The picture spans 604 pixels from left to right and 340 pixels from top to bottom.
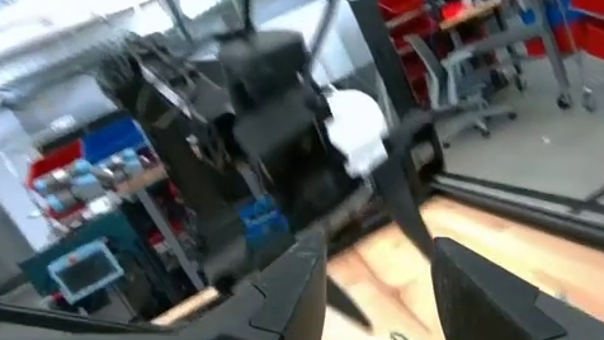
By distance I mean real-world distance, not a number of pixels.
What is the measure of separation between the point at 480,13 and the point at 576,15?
3.144 feet

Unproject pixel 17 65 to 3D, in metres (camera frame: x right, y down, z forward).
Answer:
(-2.967, -1.093, 4.620)

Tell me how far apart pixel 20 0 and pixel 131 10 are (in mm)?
1020

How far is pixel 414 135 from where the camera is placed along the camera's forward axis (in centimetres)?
28.1

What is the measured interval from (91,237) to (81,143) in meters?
2.13

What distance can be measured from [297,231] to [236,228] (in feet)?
1.25

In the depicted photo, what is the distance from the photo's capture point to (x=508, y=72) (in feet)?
12.96

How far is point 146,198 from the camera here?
246.1cm

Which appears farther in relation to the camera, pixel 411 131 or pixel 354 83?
pixel 354 83

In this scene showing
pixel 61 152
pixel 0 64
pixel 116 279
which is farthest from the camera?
pixel 0 64

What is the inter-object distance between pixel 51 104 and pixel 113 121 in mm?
1014

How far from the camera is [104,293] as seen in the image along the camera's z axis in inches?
97.26

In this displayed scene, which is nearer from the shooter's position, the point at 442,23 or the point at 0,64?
the point at 442,23

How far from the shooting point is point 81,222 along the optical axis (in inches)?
93.54

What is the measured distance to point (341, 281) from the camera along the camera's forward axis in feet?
1.93

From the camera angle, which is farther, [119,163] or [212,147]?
[119,163]

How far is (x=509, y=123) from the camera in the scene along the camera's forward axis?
3.33m

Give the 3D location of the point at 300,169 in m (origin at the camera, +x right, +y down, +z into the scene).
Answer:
(0.000, 0.000, 0.276)

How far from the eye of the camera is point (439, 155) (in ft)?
0.97

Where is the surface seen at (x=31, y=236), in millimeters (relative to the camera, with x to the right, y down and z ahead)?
(-2988, 746, 4821)

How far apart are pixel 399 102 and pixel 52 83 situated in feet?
12.44

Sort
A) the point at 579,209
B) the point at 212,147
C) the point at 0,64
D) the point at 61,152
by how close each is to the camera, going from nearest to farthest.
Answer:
1. the point at 212,147
2. the point at 579,209
3. the point at 61,152
4. the point at 0,64

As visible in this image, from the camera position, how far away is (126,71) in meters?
0.48
